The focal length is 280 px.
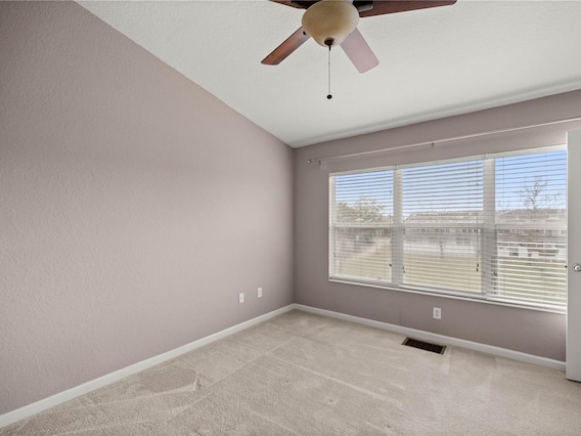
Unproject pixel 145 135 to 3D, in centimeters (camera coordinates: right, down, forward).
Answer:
(-131, -75, 264)

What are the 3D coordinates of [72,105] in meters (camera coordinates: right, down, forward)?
(-1.65, -0.85, 2.24)

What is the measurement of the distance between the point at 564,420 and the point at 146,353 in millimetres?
3212

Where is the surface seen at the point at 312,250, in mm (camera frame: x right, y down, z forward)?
(334, 472, 4097)

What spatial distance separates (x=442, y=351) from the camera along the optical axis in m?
2.76

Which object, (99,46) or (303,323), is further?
(303,323)

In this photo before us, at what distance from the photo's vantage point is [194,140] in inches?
119

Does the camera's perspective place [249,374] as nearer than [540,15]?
No

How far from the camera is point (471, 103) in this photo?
2.71m

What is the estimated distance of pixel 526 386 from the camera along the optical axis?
213 cm

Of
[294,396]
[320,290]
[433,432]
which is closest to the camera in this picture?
[433,432]

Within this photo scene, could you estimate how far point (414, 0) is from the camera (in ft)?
4.29

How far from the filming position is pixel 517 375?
229 centimetres

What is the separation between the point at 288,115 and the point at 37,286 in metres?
2.78

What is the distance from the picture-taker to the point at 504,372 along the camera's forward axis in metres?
2.35

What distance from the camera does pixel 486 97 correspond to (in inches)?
102

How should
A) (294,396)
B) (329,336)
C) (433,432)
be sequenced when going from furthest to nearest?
(329,336) → (294,396) → (433,432)

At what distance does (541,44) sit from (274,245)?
10.8ft

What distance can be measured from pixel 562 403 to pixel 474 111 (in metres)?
2.58

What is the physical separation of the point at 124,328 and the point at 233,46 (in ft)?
8.43

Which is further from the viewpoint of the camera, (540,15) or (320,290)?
(320,290)

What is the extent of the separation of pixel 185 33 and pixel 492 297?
12.2 feet

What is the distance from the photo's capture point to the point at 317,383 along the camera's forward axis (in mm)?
2274
